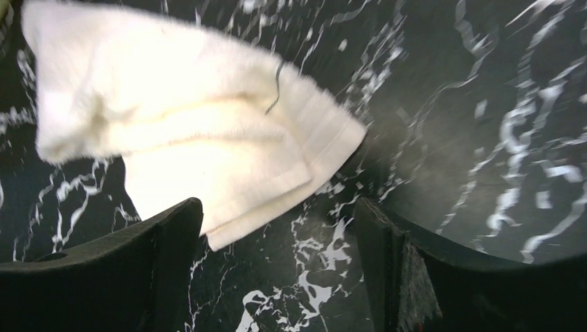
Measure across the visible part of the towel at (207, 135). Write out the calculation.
Physical size ≈ 25.1 cm
Edge pixels: (35, 60), (320, 185)
Apparent size = √((320 - 35)² + (185 - 60)²) = 311 px
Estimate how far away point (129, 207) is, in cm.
27.1
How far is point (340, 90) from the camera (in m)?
0.218
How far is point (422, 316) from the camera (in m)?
0.074
